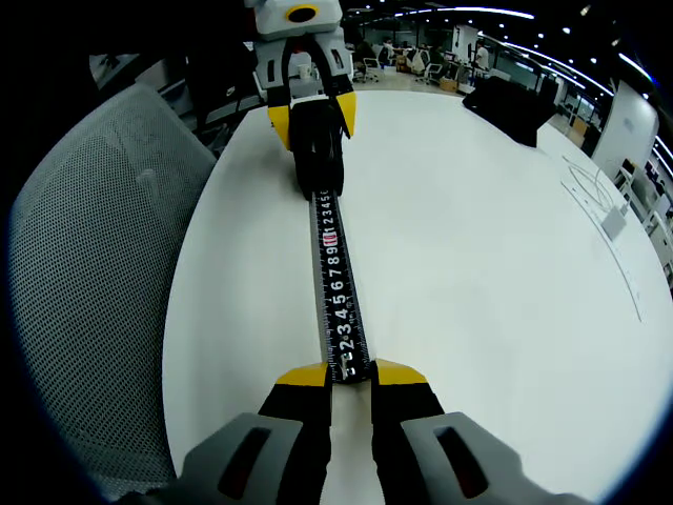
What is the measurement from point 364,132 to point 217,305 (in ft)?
0.993

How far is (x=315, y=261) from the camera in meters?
0.164

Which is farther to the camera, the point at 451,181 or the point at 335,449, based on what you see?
the point at 451,181

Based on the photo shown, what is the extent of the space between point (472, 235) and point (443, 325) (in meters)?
0.093

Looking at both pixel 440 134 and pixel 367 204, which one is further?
pixel 440 134

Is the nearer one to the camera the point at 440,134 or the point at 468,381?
the point at 468,381

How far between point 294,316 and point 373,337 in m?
0.054

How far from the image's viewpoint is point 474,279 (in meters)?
0.153

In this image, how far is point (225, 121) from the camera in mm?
798

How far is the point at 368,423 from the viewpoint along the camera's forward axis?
103 mm

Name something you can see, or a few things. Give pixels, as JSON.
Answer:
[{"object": "mesh chair", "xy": [96, 263]}]

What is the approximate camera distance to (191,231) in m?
0.200

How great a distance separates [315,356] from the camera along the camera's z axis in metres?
0.129

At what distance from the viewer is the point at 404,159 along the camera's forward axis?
0.249 m

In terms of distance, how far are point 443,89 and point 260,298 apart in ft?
16.376

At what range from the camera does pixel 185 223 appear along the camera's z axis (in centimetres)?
22.8

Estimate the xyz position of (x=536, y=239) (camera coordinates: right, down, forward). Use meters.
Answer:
(0.205, -0.020, 0.172)

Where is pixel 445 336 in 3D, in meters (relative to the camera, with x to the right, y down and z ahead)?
(0.066, 0.052, 0.131)
